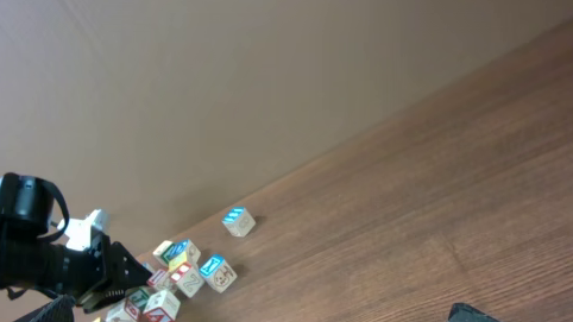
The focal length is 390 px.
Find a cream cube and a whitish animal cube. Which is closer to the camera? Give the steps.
Cream cube: at (124, 313), depth: about 51.1 cm
Whitish animal cube: at (216, 270), depth: about 45.9 cm
Depths: 45.9 < 51.1
Closer to the camera: whitish animal cube
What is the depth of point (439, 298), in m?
0.292
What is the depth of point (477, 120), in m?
0.456
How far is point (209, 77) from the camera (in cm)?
57.7
